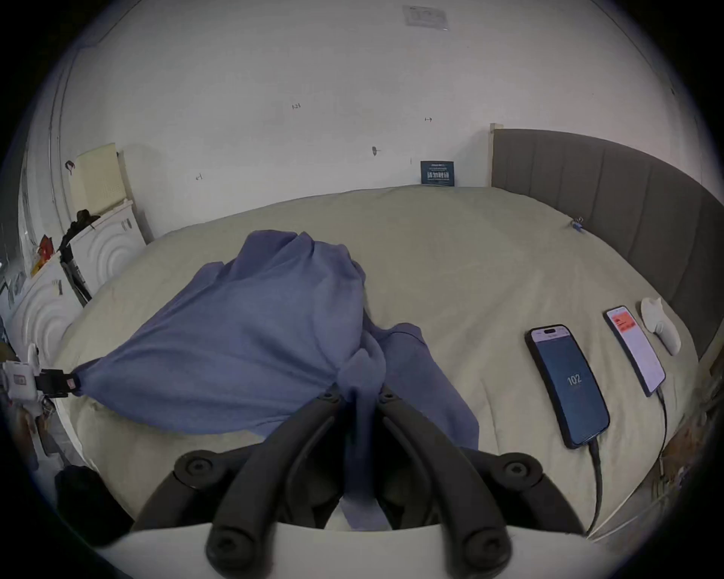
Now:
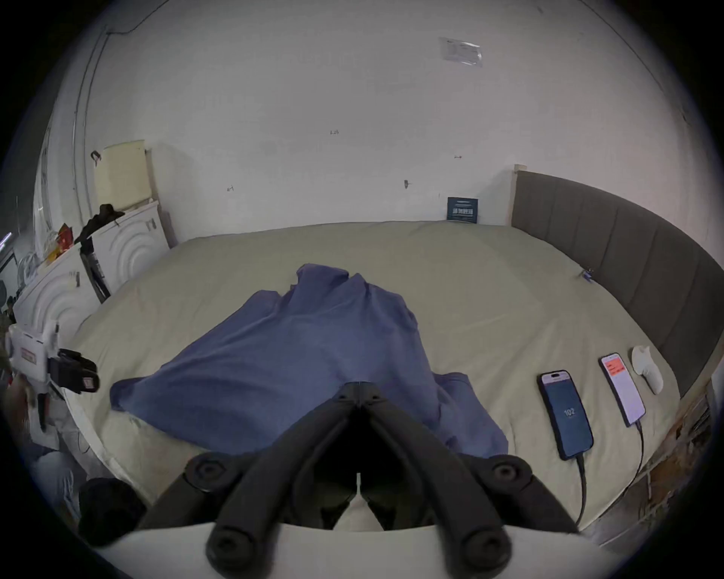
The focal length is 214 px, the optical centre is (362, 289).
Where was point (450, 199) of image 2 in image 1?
[423, 163]
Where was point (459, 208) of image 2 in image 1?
[433, 172]
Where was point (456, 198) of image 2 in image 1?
[429, 162]
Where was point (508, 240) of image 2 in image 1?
[486, 197]
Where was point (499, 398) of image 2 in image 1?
[470, 359]
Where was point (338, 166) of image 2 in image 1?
[302, 140]
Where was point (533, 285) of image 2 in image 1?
[513, 234]
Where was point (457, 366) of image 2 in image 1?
[412, 322]
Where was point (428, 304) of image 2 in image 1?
[384, 257]
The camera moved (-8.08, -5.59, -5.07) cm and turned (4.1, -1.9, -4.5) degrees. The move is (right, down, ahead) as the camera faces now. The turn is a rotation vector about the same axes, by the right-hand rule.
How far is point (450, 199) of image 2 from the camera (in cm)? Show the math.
Same point in image 1: (423, 163)
Lens distortion: too large to triangulate
Depth by eye ~ 97.8 cm
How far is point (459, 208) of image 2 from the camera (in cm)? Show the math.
Same point in image 1: (433, 172)
Lens distortion: too large to triangulate
Depth by eye ~ 99.6 cm
